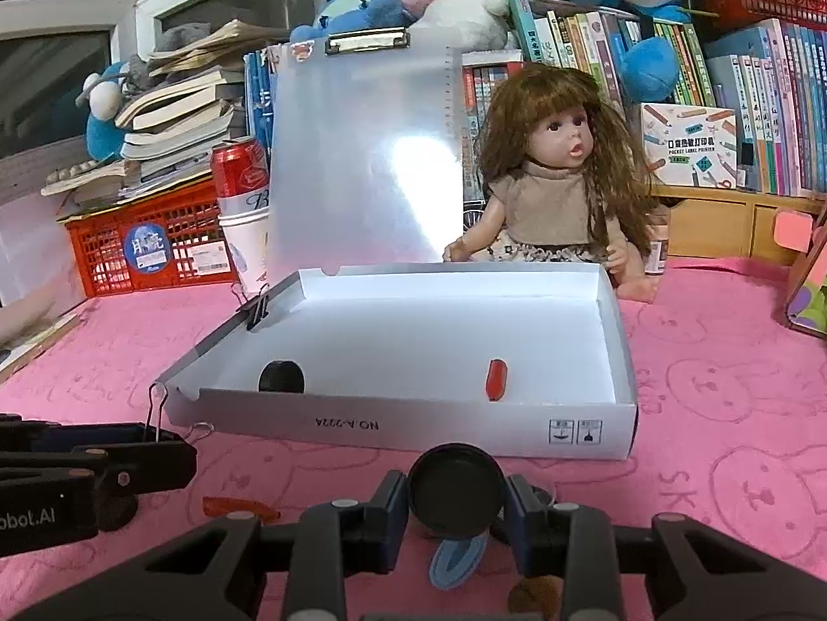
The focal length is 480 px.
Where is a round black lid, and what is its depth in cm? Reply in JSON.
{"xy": [457, 491], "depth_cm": 14.8}
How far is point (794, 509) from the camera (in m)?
0.19
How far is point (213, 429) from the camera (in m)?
0.29
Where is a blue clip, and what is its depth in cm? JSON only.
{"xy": [457, 559], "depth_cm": 18.4}
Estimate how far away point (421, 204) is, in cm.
49.3
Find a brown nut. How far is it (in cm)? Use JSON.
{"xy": [532, 598], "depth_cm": 16.3}
